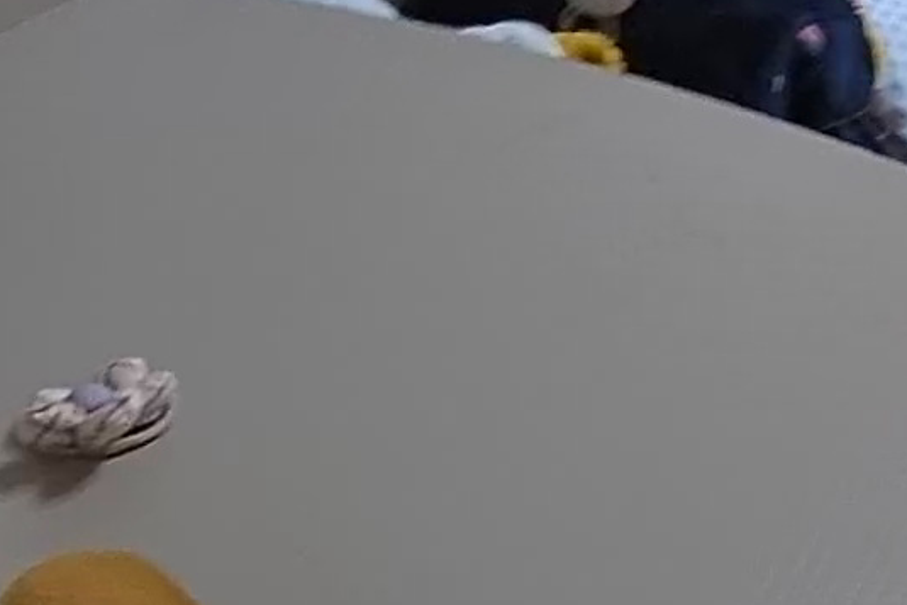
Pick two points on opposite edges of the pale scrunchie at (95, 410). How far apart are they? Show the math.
Real span ≈ 4.2 cm
Opposite edges: (22, 449), (176, 383)
Span in the image = √((176 - 22)² + (449 - 383)²) = 168 px
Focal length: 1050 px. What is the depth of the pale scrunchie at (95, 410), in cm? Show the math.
Depth = focal length × real span / span in the image = 1050 × 4.2 / 168 = 26.2 cm
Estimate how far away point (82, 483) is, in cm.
25.4
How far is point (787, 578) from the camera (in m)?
0.208
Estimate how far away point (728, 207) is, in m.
0.314
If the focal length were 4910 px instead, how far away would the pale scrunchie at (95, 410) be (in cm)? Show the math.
Depth = focal length × real span / span in the image = 4910 × 4.2 / 168 = 122.8 cm
